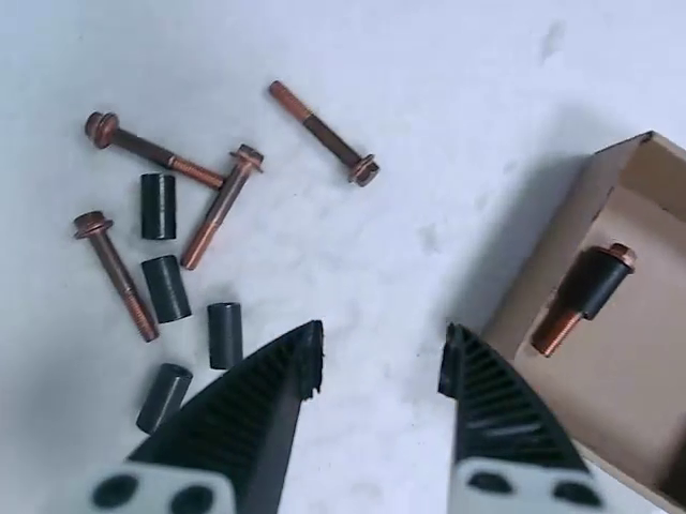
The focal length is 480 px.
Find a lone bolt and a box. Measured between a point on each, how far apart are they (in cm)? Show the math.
Lone bolt: pixel (323, 133), depth: about 24.9 cm
Box: pixel (654, 375), depth: about 27.2 cm
Offset in the image plane: about 22.5 cm
Depth offset = 27.2 - 24.9 = 2.3 cm
Total distance = sqrt(offset in the image plane^2 + depth offset^2) = sqrt(22.5^2 + 2.3^2) = 22.6 cm
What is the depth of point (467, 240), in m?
0.264
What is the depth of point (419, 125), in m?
0.261
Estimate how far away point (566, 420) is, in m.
0.269
